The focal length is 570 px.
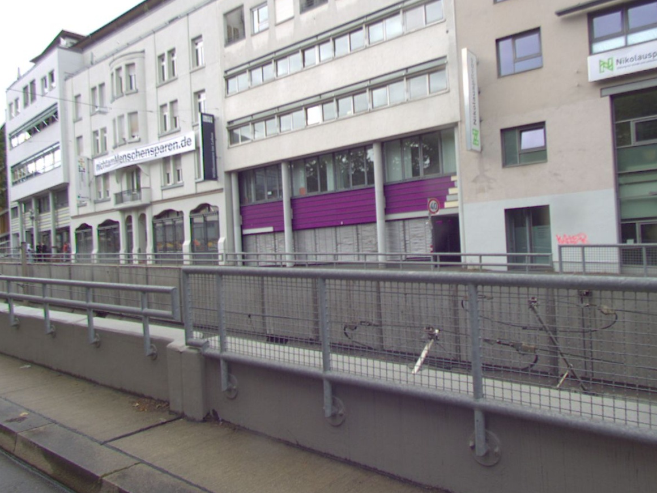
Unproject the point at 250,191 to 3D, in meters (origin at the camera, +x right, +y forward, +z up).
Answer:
(-4.92, 35.77, 3.35)

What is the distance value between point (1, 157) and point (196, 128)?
1869 inches

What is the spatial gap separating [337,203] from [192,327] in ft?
44.5

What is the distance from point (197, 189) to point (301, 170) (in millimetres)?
8125

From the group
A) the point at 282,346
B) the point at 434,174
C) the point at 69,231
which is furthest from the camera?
the point at 69,231

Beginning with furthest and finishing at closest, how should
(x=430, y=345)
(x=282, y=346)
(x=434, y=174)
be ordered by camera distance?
1. (x=434, y=174)
2. (x=282, y=346)
3. (x=430, y=345)

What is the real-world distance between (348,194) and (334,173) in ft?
5.21

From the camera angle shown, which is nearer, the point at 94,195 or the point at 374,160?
the point at 374,160

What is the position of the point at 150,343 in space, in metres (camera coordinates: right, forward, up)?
(-6.18, 19.60, -3.26)

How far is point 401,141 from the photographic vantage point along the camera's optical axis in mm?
27445

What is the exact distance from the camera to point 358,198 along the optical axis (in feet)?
94.8

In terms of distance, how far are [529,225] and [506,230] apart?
98 cm

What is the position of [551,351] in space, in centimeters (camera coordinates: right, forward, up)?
(415, 1054, -189)

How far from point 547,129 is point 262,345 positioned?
14.0 m

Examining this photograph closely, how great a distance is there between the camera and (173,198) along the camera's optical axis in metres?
38.2

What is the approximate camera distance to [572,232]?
21564 millimetres

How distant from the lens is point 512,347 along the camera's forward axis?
1097cm

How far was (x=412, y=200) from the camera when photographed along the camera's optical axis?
26.8m

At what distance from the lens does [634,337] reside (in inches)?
377

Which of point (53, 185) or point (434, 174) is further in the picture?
point (53, 185)

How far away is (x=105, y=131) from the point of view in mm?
44361

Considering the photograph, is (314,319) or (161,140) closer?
(314,319)

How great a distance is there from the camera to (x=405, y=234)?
89.3 feet
